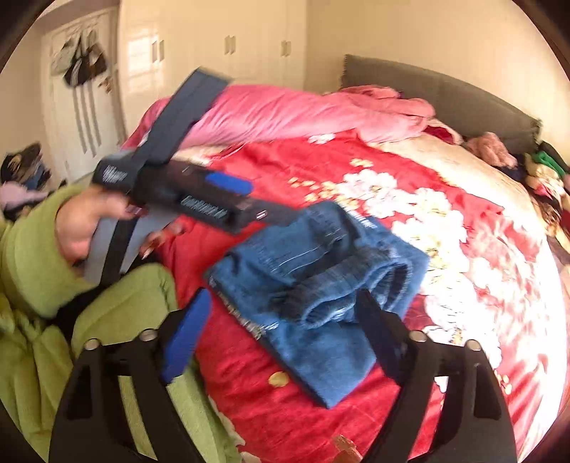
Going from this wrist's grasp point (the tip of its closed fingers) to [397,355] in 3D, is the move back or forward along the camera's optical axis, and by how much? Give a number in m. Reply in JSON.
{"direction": "back", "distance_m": 0.064}

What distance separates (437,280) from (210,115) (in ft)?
2.234

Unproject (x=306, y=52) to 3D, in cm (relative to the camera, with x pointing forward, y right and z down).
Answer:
(221.1, 31.6, -247.0)

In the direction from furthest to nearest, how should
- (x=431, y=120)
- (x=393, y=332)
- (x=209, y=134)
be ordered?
(x=431, y=120), (x=209, y=134), (x=393, y=332)

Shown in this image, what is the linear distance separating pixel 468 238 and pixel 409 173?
21.9cm

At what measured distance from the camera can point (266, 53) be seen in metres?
1.943

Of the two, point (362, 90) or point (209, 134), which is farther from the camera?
point (362, 90)

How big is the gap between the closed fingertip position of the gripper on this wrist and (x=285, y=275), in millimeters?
78

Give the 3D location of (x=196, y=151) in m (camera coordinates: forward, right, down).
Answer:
(0.608, -0.269, -0.255)

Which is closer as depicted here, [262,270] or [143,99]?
[262,270]

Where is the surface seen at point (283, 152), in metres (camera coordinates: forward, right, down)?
(0.529, 0.001, -0.207)

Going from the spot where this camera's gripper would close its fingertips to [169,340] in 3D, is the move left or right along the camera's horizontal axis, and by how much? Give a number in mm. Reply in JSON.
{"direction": "left", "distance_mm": 46}

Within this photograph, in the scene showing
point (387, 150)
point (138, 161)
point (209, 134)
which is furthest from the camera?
point (387, 150)

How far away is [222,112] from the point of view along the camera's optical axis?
0.570 meters

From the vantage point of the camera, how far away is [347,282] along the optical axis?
7.25 inches

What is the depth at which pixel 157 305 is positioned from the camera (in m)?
0.213

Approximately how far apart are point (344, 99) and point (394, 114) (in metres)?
0.304

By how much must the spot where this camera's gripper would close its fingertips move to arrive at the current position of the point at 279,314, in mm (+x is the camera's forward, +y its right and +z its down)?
(60, -4, 36)

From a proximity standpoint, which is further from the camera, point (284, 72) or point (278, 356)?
point (284, 72)

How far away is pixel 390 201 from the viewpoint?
378mm

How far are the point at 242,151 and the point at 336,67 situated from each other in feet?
8.225

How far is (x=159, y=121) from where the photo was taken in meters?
0.115

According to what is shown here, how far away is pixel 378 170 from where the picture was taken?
451 mm

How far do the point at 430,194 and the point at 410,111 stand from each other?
1212mm

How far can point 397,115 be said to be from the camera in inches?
39.34

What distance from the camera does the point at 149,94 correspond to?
1526 millimetres

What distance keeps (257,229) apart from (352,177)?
25.3 centimetres
